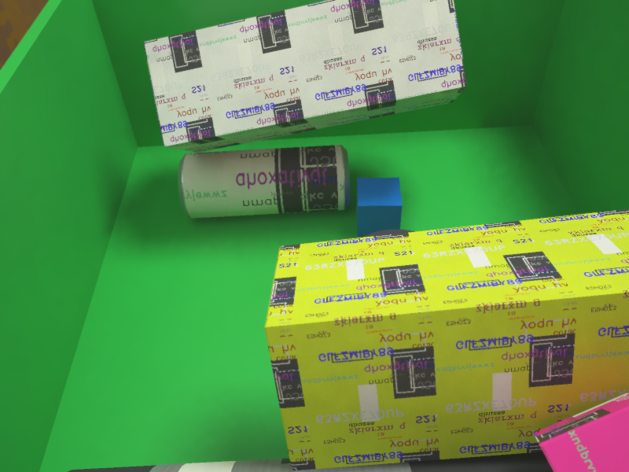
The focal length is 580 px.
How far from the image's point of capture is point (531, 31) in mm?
493

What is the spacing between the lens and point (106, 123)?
480 mm

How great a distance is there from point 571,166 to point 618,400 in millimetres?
304

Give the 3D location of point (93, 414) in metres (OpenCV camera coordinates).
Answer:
(-0.138, 0.111, 0.363)

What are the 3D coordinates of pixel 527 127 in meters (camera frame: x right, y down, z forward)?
(0.205, -0.104, 0.559)

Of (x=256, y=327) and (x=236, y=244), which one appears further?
(x=236, y=244)

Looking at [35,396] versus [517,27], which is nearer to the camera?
[35,396]

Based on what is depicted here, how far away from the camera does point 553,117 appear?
0.509 m

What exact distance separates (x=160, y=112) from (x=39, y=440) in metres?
0.219

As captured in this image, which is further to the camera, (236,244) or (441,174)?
(441,174)

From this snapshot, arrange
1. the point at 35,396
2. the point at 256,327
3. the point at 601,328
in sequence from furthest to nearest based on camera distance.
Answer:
the point at 256,327 > the point at 35,396 > the point at 601,328

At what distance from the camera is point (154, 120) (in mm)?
543

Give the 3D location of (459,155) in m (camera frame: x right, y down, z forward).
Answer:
(0.133, -0.074, 0.533)

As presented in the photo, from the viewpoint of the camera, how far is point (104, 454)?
0.344m

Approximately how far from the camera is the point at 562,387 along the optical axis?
0.230 meters

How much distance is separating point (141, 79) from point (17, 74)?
0.181 meters

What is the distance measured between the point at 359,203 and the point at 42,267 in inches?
8.77

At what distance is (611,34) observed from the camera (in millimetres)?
406

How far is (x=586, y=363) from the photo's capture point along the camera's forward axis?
22.6cm

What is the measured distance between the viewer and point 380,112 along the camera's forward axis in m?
0.429

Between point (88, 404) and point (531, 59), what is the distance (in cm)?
44.9

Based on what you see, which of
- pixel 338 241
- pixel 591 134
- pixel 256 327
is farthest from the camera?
pixel 591 134

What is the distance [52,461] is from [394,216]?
281mm
